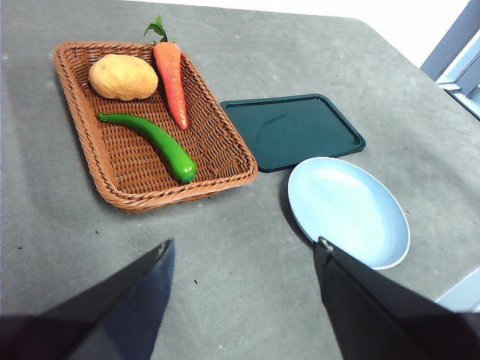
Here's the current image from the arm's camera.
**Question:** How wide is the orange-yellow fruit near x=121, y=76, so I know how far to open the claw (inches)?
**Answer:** About 2.4 inches.

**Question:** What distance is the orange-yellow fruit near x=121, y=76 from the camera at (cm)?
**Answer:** About 46.6 centimeters.

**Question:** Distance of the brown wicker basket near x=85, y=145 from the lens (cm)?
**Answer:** About 36.8 centimeters.

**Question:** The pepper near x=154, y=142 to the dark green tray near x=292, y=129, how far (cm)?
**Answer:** About 26.8 centimeters.

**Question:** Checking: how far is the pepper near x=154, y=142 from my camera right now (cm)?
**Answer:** About 44.8 centimeters.

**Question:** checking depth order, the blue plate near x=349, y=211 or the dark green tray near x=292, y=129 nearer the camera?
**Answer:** The blue plate.

